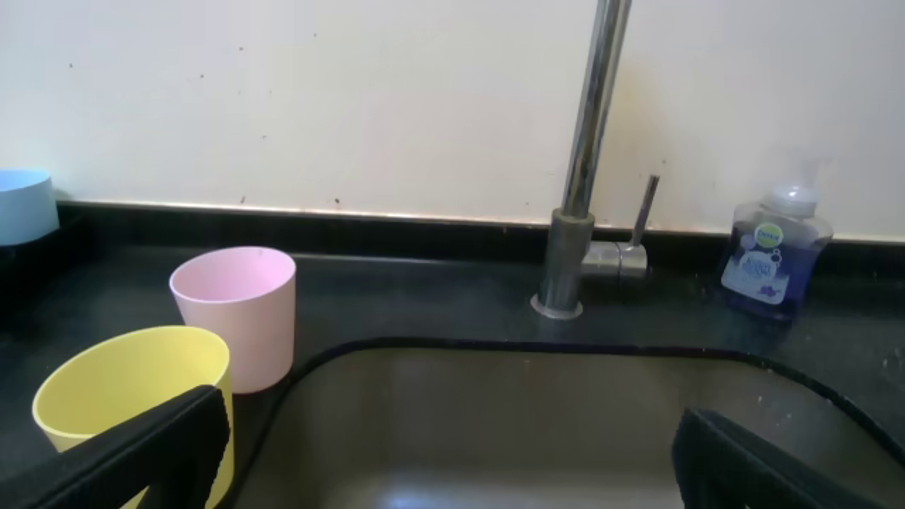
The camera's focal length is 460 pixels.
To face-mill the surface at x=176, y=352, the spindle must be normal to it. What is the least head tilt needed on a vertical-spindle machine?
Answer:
~76°.
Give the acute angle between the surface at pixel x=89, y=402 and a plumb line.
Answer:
~14°.
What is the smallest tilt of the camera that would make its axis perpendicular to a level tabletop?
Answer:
~63°.
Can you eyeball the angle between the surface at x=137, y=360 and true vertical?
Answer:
~15°.
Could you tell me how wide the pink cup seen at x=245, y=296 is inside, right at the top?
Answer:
~7 centimetres.
